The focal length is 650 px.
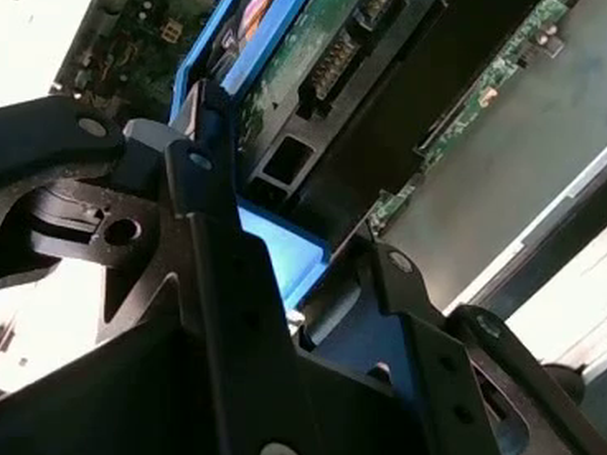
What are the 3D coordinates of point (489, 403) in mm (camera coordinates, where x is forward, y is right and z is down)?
(121, 32, 31)

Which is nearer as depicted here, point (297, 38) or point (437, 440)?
point (437, 440)

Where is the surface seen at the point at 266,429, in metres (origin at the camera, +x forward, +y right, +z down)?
(0.071, -0.004, 0.022)

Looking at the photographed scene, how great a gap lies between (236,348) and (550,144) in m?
0.350

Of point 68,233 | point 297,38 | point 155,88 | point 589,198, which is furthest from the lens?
point 155,88

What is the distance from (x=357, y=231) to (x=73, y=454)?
0.286 feet

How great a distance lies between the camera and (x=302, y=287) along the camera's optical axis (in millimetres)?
139

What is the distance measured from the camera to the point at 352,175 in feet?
0.435

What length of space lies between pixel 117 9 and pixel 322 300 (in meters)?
0.338

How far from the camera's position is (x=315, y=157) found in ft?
0.426

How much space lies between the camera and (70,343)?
59.1 centimetres

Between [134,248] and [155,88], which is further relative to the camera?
[155,88]

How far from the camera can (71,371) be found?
71mm

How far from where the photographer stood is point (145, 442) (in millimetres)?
69

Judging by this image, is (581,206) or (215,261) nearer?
(215,261)

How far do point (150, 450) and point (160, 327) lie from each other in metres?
0.019

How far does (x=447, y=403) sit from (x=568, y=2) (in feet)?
1.309

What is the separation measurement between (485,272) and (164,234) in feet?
0.897

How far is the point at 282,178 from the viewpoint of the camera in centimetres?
13.4

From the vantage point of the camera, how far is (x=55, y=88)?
0.976ft

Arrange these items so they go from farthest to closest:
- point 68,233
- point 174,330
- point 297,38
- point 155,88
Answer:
1. point 155,88
2. point 297,38
3. point 68,233
4. point 174,330

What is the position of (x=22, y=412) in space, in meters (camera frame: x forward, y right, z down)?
(0.064, -0.028, 0.019)

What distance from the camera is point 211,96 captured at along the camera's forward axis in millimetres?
144
